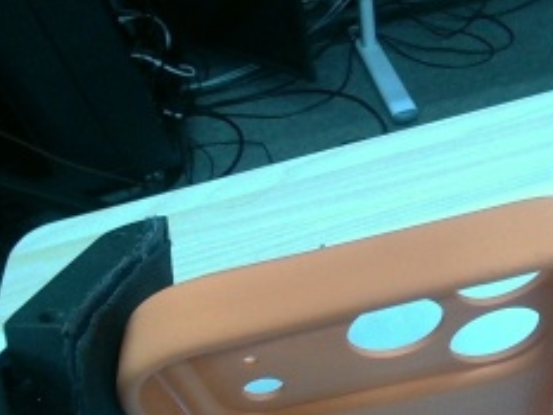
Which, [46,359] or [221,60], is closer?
[46,359]

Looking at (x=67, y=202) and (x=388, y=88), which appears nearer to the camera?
(x=67, y=202)

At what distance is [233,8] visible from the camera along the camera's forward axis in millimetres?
1343

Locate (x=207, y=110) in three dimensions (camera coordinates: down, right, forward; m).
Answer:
(-0.288, -0.200, 1.561)

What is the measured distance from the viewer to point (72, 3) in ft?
3.274

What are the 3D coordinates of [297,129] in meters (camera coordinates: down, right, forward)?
(-0.216, 0.062, 1.429)

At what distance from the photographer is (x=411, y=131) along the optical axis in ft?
1.173

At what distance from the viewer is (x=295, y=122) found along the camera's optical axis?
1450 mm

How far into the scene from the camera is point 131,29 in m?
1.386

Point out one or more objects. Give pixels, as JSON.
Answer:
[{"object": "case", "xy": [395, 347]}]

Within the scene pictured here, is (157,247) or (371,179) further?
(371,179)

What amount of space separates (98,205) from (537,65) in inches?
48.02

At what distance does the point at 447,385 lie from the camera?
84 millimetres

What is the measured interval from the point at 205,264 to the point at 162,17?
1.254 meters

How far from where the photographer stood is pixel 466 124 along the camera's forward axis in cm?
35.0

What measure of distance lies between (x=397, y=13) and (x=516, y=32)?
394mm

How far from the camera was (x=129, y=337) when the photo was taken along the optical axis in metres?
0.074
